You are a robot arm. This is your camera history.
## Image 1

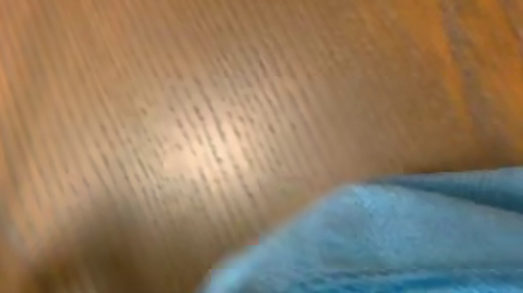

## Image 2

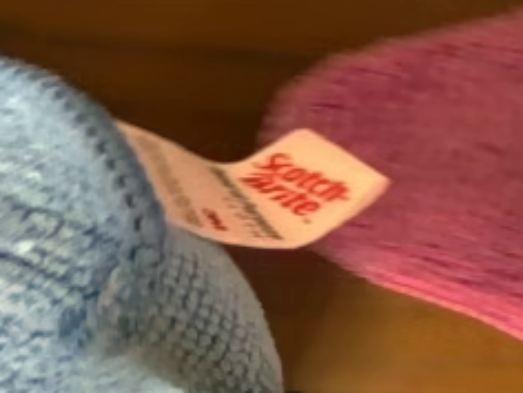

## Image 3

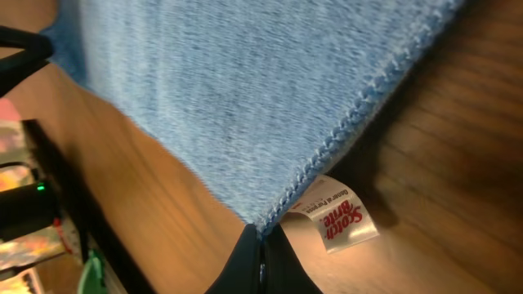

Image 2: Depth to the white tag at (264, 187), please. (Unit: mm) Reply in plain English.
Around 129 millimetres.
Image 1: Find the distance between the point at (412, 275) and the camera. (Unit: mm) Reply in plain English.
That's 151 millimetres.
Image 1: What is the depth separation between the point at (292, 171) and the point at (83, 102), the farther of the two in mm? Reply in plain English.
I'd say 34 millimetres.
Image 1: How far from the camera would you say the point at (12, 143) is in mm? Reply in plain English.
It's roughly 221 millimetres from the lens.
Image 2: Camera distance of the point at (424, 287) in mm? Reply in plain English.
130 millimetres.
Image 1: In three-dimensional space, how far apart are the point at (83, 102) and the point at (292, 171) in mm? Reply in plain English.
It comes to 97 millimetres.
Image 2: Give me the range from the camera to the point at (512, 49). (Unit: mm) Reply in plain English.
Close to 126 millimetres.
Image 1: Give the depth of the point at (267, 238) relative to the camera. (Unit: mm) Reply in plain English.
That's 175 millimetres.
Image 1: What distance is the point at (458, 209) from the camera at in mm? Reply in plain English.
Maybe 148 millimetres.
